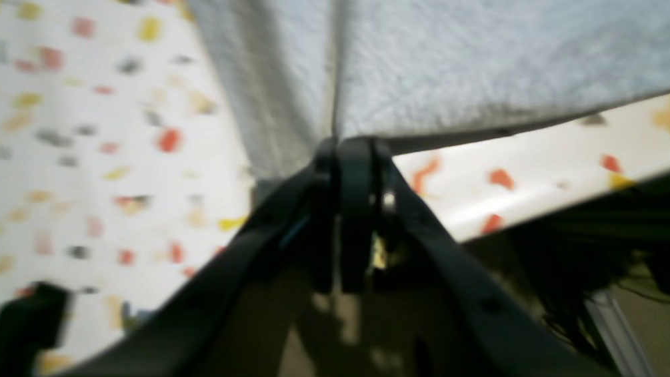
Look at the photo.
The spot at pixel (53, 263) is how far from the spot at pixel (77, 4)?
A. 14.6 cm
B. 9.1 cm
=> A
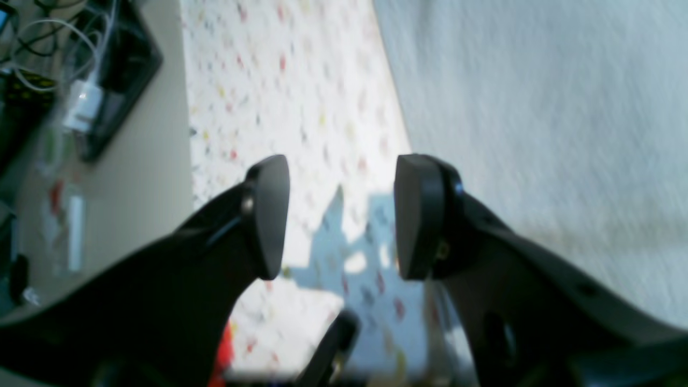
The spot at pixel (638, 165) is how far from the spot at pixel (637, 134)?
=> 1.8 cm
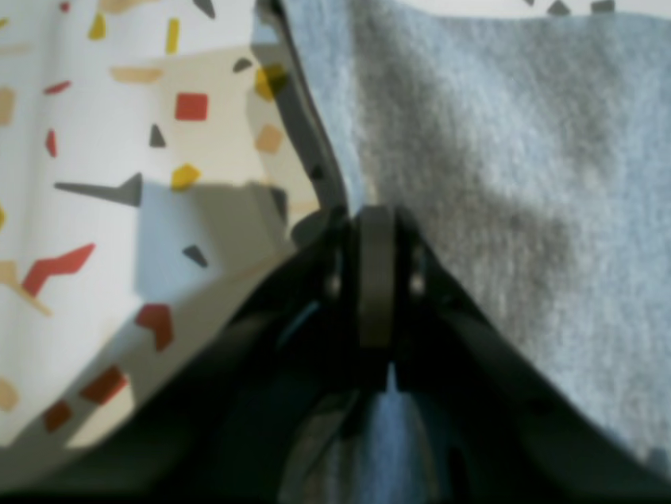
The spot at pixel (370, 57) is how far from the spot at pixel (568, 417)?
A. 10.5 cm
B. 21.7 cm
C. 44.9 cm
D. 5.1 cm
=> A
